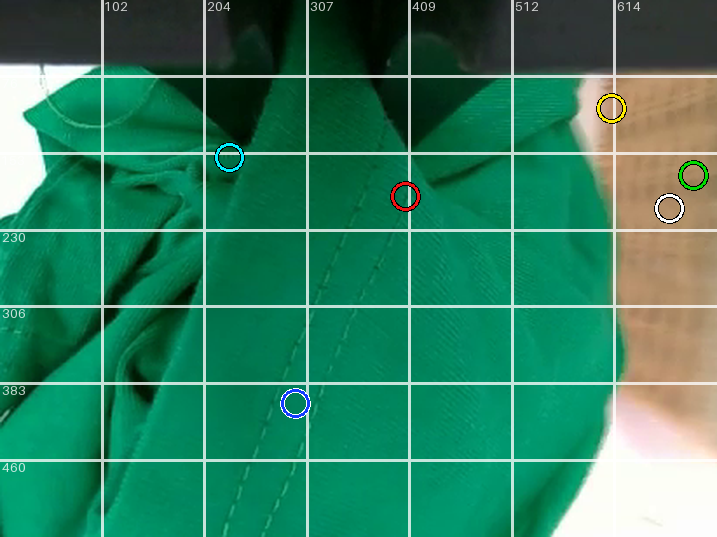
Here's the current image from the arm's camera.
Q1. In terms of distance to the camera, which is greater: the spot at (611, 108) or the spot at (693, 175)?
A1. the spot at (611, 108)

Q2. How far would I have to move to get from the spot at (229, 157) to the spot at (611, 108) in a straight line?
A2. 11.9 inches

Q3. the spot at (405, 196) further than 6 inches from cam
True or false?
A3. false

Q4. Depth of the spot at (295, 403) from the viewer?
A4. 3.6 inches

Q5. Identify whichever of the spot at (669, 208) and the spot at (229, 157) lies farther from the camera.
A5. the spot at (669, 208)

